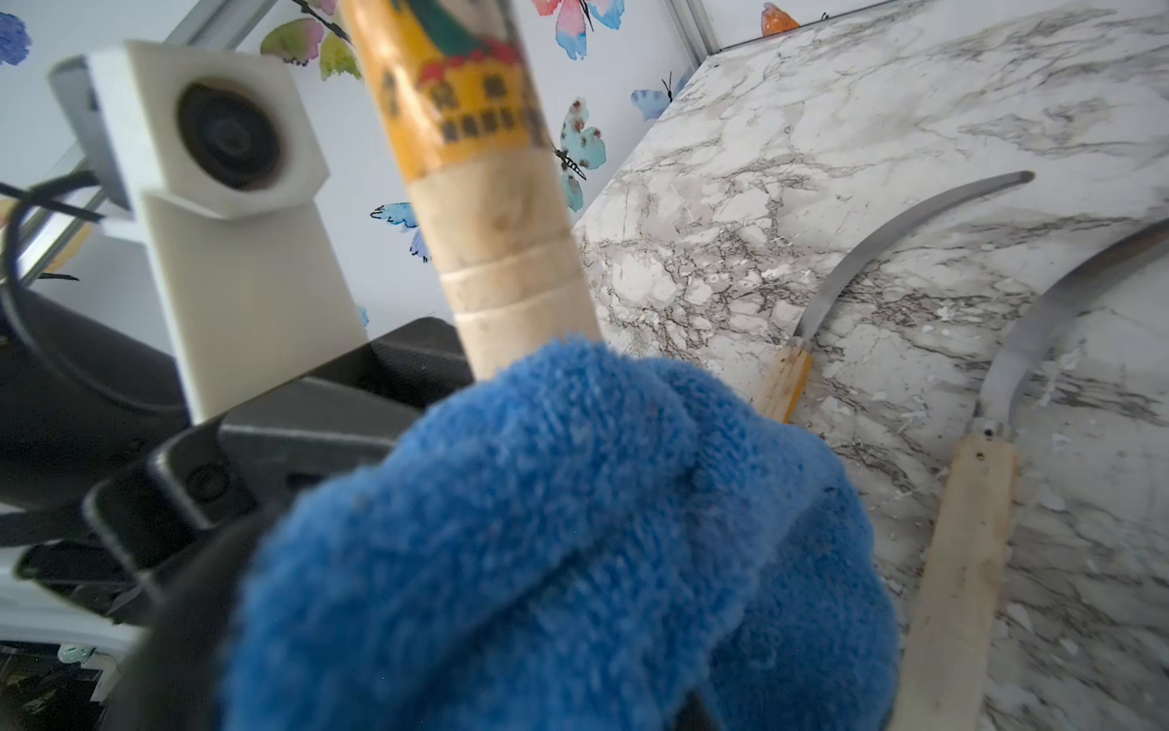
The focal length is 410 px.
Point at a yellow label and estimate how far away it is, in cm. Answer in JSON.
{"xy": [440, 54], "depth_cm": 4.7}
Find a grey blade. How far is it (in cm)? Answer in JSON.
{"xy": [944, 201], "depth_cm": 26.9}
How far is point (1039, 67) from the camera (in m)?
0.279
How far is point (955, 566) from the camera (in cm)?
16.9
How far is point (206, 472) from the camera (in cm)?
8.8
